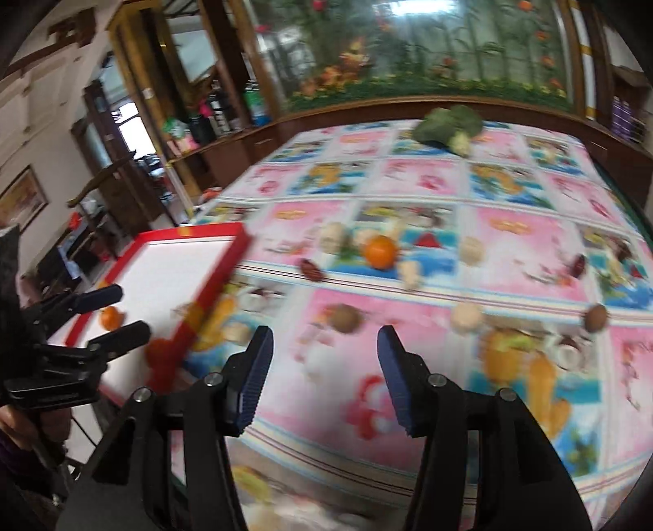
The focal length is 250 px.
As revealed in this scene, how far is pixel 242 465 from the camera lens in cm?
12.6

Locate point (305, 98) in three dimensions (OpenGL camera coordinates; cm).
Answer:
(-10.8, 98.6, -120.6)

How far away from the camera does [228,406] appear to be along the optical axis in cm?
6.5

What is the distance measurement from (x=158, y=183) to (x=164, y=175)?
1.749m

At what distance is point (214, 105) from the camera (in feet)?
4.658

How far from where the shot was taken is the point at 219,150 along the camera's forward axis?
56.34 inches

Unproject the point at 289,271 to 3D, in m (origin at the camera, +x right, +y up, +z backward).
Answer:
(-0.035, -0.002, -0.258)

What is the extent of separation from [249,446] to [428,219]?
0.272 meters

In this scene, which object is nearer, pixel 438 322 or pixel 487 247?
pixel 438 322

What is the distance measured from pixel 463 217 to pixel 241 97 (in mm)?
1611

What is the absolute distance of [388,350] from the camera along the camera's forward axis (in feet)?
0.317

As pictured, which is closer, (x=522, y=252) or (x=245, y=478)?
(x=245, y=478)

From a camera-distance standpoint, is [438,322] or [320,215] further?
[320,215]

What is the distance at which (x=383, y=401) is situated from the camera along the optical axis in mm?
142

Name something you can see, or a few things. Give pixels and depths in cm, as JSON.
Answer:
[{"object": "desk", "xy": [510, 229], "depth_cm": 21.2}]

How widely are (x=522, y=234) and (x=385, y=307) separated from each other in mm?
174

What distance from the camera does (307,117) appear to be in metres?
1.230

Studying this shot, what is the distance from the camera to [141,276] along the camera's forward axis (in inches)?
12.70
